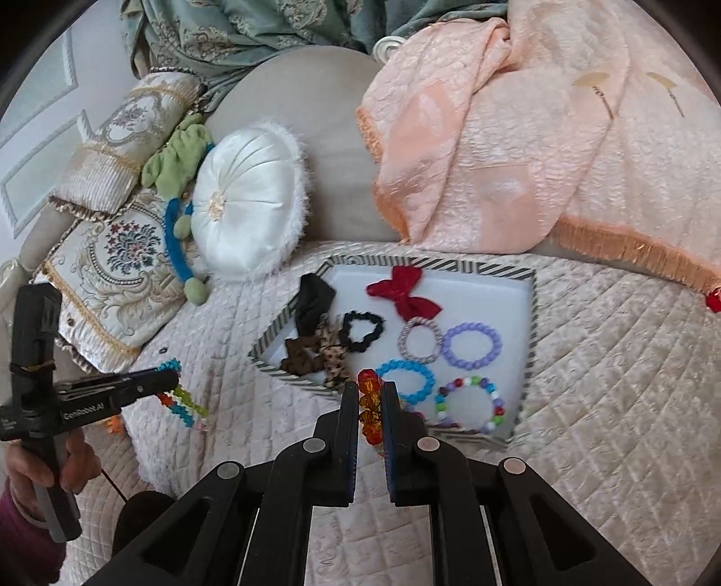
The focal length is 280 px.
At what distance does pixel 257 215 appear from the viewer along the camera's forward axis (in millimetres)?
492

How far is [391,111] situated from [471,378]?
0.443 m

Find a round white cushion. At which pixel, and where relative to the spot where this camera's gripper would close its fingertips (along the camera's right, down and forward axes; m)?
(248, 203), offset (-0.231, -0.271, 0.359)

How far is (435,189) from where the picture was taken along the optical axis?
39.6cm

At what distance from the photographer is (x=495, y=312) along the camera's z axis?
1.047 ft

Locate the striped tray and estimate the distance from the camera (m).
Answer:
[532,325], 0.262 m

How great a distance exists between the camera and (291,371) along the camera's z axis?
0.328 m

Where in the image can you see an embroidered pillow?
(117,266)

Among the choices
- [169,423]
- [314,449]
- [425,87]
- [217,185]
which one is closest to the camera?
[314,449]

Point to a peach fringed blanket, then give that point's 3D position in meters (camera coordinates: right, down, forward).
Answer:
(517, 149), at (0.218, -0.239, 0.291)

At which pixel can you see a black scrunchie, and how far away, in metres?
[360,331], 0.369 metres

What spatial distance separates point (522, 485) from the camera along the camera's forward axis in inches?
2.26

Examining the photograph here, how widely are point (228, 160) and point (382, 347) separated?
51.5 centimetres

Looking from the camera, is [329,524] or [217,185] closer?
[329,524]

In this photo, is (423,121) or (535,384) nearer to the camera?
(535,384)

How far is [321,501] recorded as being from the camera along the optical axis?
0.223ft

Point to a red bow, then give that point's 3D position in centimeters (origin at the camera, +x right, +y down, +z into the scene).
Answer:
[403,290], at (5.5, -3.9, 37.4)

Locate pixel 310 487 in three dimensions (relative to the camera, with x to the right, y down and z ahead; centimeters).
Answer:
(-1.5, 4.7, 6.7)

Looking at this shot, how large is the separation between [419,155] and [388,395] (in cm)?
38.9

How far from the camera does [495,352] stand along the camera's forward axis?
27.8cm

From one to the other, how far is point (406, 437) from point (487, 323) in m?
0.267

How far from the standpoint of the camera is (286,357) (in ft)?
1.235

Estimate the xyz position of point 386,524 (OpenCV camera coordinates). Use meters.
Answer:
(0.020, 0.175, 0.191)
